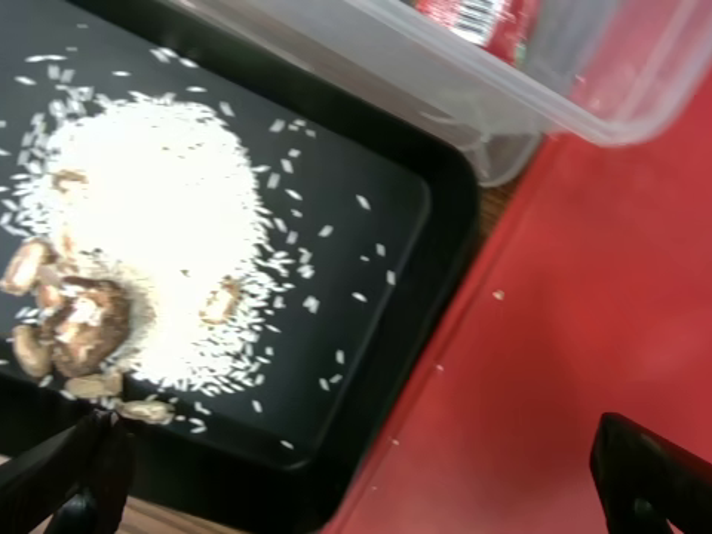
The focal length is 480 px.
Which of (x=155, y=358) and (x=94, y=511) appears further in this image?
(x=155, y=358)

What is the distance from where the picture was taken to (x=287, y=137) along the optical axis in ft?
0.727

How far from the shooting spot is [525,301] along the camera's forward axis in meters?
0.249

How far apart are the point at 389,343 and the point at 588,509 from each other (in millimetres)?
164

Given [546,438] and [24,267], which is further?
[546,438]

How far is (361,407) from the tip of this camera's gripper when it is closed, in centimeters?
13.7

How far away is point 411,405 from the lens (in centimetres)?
24.9

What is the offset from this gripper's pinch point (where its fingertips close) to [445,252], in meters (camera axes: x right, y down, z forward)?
(0.039, -0.040, 0.116)

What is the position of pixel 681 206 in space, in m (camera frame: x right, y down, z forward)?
(0.174, -0.032, 0.252)

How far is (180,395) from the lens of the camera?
0.234 metres

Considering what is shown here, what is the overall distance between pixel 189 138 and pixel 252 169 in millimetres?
31

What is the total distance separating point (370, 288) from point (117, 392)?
12.9 centimetres

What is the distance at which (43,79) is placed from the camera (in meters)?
0.206

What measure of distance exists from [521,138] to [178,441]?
8.73 inches

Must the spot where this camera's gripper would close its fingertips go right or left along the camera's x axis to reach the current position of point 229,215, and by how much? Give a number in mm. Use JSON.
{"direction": "left", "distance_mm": 59}

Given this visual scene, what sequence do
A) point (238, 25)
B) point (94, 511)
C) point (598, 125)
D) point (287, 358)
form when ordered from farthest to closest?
point (287, 358) > point (238, 25) > point (598, 125) > point (94, 511)

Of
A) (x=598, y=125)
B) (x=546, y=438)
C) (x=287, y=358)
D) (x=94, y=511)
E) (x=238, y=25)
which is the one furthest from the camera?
(x=546, y=438)

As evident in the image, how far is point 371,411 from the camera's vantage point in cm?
21.9

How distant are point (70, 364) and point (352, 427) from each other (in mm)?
127

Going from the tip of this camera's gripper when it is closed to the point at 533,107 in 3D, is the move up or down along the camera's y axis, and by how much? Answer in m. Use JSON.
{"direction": "up", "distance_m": 0.079}

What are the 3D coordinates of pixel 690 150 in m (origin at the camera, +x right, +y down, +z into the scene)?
(0.176, -0.061, 0.248)

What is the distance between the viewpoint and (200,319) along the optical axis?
0.225 metres

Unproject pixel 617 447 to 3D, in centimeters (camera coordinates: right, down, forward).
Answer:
(4.7, 3.3, 8.5)

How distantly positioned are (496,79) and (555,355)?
17.5cm

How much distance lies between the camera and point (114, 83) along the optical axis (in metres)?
0.209

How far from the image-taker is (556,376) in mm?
258
